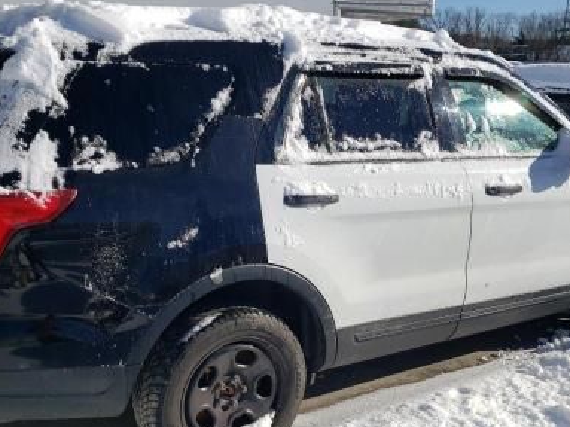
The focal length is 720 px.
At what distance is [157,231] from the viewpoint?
2720 millimetres

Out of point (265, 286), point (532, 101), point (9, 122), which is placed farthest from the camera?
point (532, 101)

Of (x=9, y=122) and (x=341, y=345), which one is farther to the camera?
(x=341, y=345)

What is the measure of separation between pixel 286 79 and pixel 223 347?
3.84 ft

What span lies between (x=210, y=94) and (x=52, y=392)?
131cm

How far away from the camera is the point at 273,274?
301 cm

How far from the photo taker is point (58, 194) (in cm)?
255

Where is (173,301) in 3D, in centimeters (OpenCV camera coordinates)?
(-43, 34, 277)

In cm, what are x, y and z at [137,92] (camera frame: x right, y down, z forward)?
(-56, -46, 279)

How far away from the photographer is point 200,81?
9.64ft

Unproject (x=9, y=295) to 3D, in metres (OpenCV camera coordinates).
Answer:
(-0.96, 0.29, 2.51)

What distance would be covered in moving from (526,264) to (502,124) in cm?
78

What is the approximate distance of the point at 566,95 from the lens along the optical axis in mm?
19572

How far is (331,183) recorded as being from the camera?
3.16 meters

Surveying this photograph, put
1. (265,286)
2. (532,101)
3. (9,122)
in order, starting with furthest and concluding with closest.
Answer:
1. (532,101)
2. (265,286)
3. (9,122)

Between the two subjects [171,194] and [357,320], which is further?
[357,320]

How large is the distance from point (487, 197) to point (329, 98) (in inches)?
40.7

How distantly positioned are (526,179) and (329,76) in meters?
1.33

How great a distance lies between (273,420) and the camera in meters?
3.19

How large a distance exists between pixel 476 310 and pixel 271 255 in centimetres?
141

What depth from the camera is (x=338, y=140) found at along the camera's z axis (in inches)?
129

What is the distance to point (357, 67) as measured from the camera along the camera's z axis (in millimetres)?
3399

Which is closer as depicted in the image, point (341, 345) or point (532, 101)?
point (341, 345)
